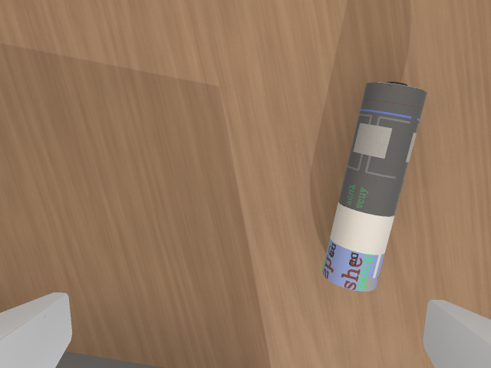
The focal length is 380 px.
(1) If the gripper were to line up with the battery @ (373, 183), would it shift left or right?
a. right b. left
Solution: a. right
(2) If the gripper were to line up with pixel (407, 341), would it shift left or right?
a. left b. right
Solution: b. right
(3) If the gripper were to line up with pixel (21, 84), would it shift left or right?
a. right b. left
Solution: b. left
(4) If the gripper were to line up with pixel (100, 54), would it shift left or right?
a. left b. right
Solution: a. left
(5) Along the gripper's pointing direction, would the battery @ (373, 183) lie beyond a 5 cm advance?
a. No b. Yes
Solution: a. No
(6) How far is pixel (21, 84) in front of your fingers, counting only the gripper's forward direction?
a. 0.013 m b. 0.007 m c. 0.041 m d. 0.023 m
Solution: c. 0.041 m
